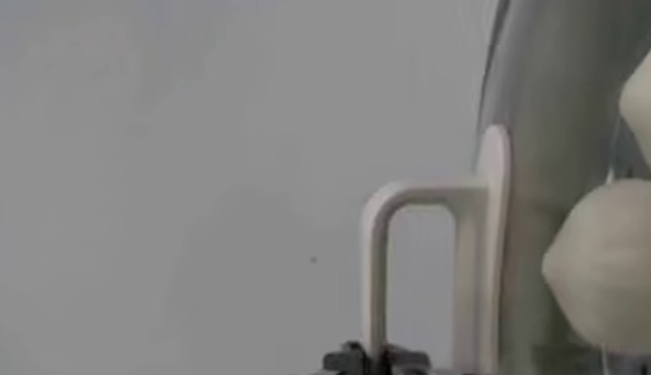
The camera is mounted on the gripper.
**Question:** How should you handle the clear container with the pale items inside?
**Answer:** Keep a firm grip on its handle and move it slowly and level so the contents don't shift or spill.

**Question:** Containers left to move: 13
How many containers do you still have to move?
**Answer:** There are 13 containers left to move.

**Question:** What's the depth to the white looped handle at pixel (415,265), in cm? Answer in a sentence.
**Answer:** I'd say 54.1 cm.

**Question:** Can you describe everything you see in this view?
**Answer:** A pale, looped handle is fixed to the side of a curved, see-through container, with dark gripper jaws around its lower part. Inside the container on the right are rounded, cream-coloured items with pointed tips. The rest of the view is a plain grey surface.

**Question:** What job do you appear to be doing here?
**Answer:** Gripping a container by its handle

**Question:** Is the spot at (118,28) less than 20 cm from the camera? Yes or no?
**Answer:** No.

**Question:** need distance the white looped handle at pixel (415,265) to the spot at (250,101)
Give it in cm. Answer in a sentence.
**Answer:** That's roughly 20.1 cm.

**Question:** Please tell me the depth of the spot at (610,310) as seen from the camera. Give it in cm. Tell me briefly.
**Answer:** 24.4 cm from the camera.

